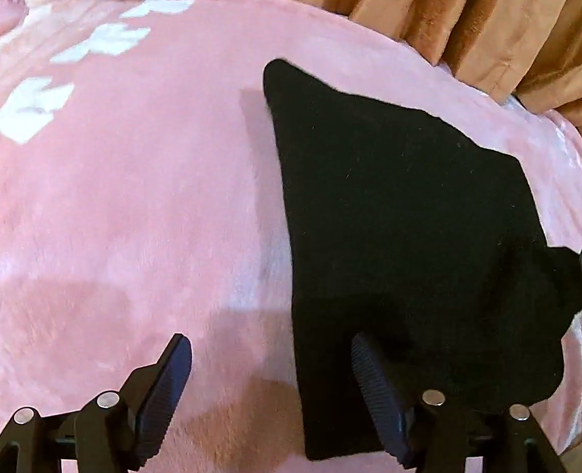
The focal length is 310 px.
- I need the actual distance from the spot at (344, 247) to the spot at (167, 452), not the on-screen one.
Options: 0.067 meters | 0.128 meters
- 0.128 meters
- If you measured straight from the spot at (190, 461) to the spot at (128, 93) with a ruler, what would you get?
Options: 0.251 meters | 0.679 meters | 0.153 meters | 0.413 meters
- 0.251 meters
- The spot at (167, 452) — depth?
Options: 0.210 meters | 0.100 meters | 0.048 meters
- 0.100 meters
